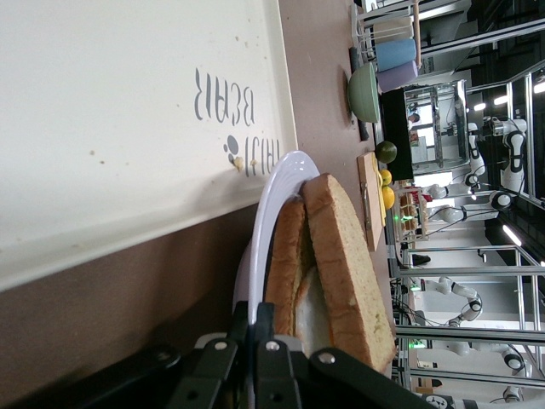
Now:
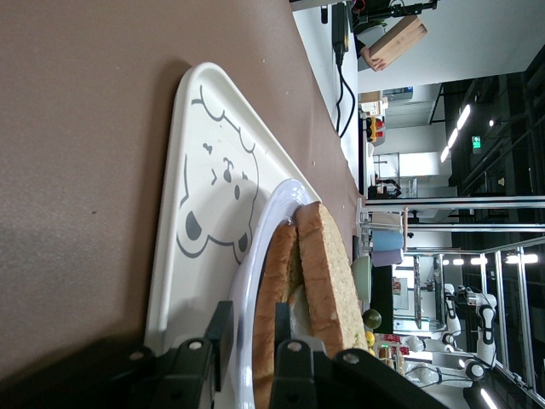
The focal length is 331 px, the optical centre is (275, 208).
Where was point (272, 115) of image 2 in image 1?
out of view
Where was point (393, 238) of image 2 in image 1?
[403, 46]
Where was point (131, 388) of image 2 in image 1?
on the gripper
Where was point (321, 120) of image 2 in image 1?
out of view
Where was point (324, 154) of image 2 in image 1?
out of view
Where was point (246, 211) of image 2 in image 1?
out of view
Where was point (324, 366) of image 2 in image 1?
on the gripper
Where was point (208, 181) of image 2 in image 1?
out of view
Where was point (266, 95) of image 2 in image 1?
out of view
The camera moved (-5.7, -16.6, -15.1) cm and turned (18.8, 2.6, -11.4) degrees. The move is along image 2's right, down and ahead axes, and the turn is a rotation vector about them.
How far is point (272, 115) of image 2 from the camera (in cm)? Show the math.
Match in image 1: out of view, so can't triangulate
Depth ≈ 33.0 cm
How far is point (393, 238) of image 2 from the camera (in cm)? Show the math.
Match in image 1: (403, 46)
Lens distortion: small
Corrected for the turn = (403, 46) rotated by (-18.8, -2.6, 11.4) degrees = (392, 190)
Disparity in y = 190 - 238 = -48 px
Pixels from centre = 190 - 208 = -18 px
Depth = (focal length · move down - pixels from centre · move ahead) / disparity = (331 · (-16.6) - (-18) · (-15.1)) / (-48) = (-5494.6 - 271.8) / (-48) = -5766.4 / (-48) = 120.1 cm
